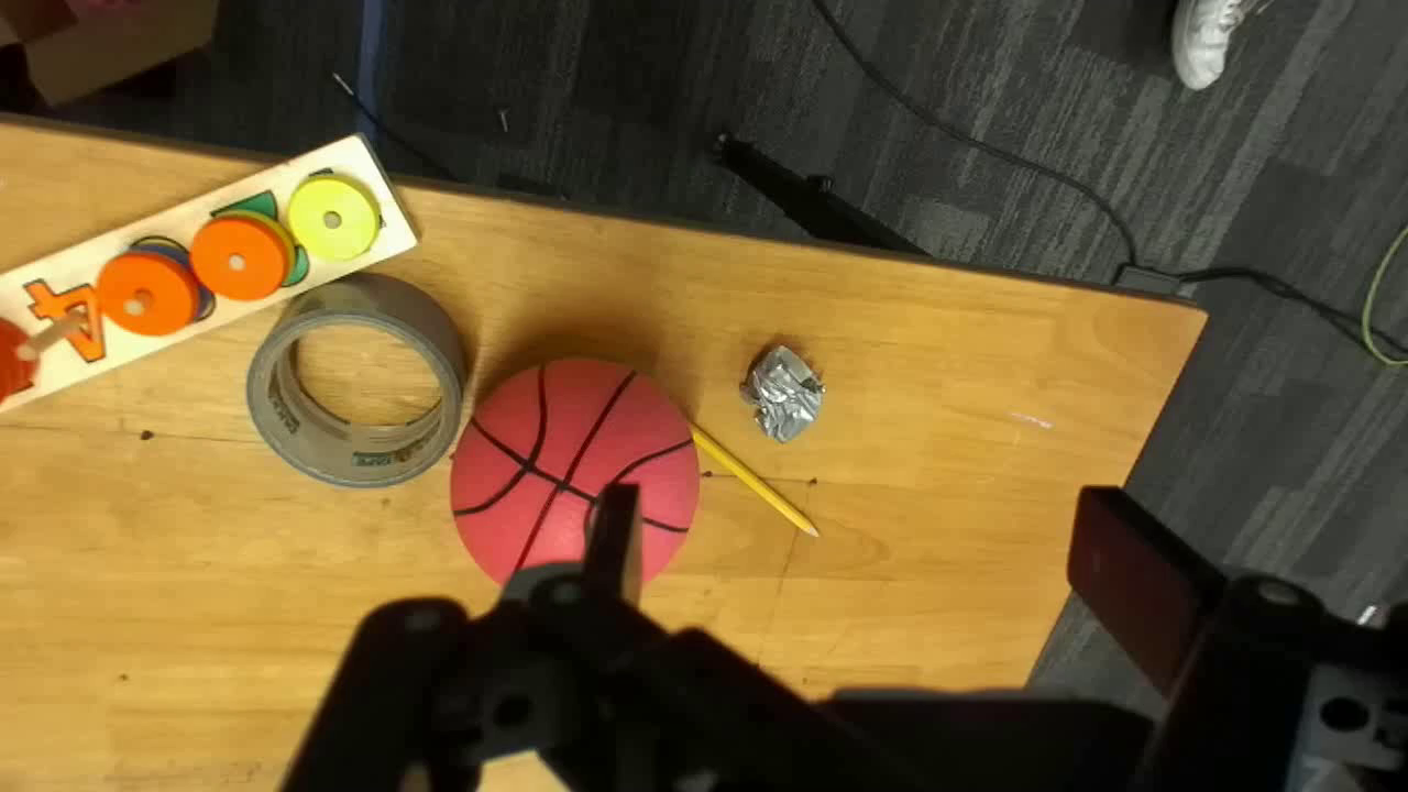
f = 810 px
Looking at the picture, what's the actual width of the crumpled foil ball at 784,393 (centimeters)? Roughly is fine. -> 5
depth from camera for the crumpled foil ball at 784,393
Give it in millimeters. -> 446
